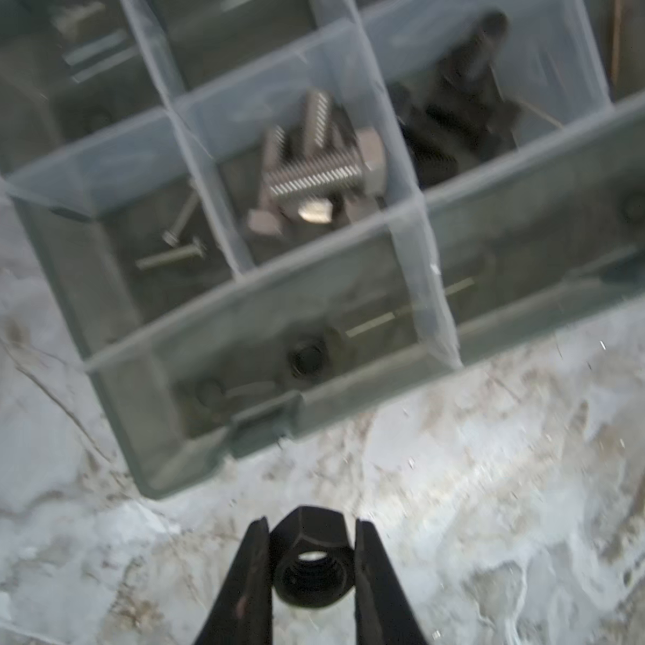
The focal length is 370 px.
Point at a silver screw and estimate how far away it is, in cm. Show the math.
Pixel: (196, 249)
Opposite edges: (136, 260), (204, 246)
Span in the image = √((204 - 136)² + (260 - 246)²) = 69 px
Physical span ≈ 3.7 cm
Depth = focal length · physical span / span in the image = 370 · 3.7 / 69 = 19.8 cm
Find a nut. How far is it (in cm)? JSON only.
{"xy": [310, 549], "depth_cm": 8.9}
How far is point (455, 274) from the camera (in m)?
0.19
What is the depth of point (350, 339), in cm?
19.6
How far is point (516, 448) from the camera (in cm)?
20.1
